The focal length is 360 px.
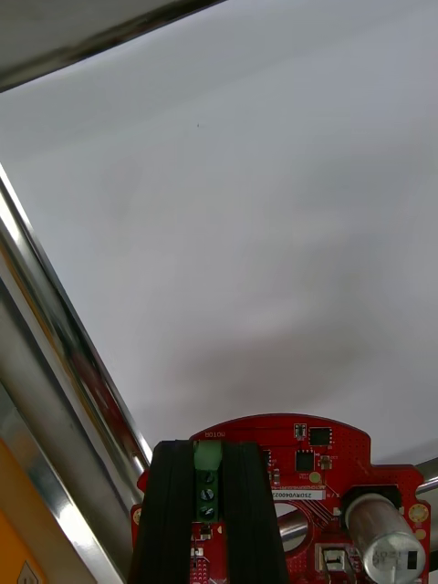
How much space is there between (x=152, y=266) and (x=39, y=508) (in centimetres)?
12.5

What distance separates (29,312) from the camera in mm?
133

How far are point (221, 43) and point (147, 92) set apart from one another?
0.099ft

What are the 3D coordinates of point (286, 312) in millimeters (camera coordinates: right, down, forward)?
(31, 12, 148)

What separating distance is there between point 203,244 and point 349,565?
0.380 feet

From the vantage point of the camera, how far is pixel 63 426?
14.2cm

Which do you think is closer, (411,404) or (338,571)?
(338,571)

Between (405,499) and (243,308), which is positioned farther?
(243,308)

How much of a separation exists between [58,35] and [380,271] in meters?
0.141

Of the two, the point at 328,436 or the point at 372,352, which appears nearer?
the point at 328,436

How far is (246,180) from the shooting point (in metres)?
0.133

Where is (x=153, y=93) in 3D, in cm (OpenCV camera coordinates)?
(-2.0, -6.6, 12.4)

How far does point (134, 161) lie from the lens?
0.129 meters

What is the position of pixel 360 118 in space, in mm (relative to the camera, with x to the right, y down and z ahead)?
(55, -60, 130)

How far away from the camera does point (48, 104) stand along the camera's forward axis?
122 mm

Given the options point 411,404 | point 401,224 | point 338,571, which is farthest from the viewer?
point 411,404

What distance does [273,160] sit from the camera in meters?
0.132

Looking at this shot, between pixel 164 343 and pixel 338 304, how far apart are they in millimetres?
73

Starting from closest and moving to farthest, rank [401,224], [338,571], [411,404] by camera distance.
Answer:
1. [338,571]
2. [401,224]
3. [411,404]

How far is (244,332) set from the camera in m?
0.149

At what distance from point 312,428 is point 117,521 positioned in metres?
0.099

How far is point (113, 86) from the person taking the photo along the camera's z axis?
0.122m

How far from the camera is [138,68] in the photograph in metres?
0.121
